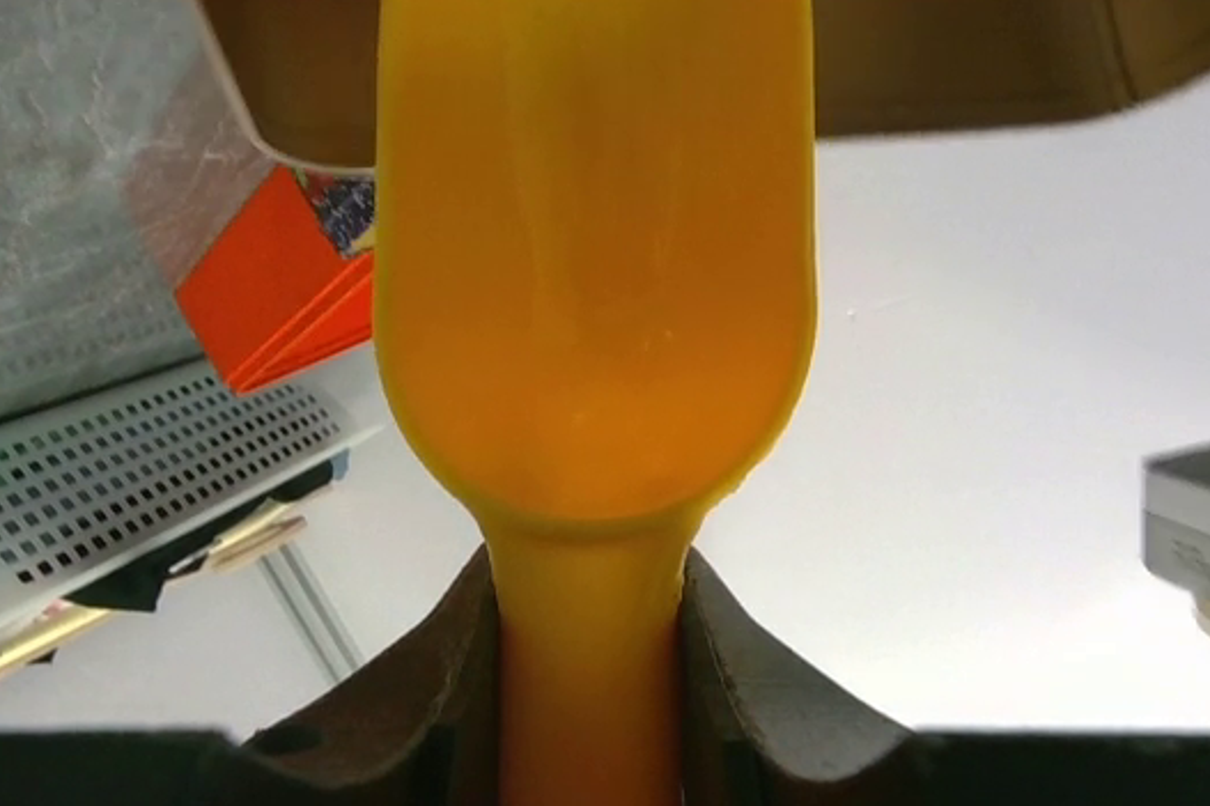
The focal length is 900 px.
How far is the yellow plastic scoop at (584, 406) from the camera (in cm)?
10.9
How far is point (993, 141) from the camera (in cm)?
52.7
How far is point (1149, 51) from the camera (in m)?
0.20
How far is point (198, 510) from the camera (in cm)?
53.3
